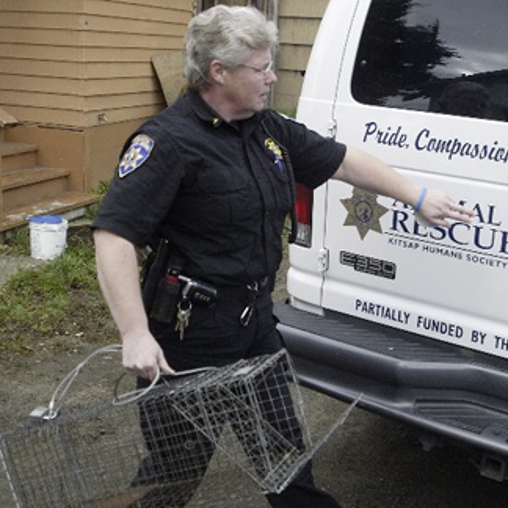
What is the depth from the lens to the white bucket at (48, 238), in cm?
628.5
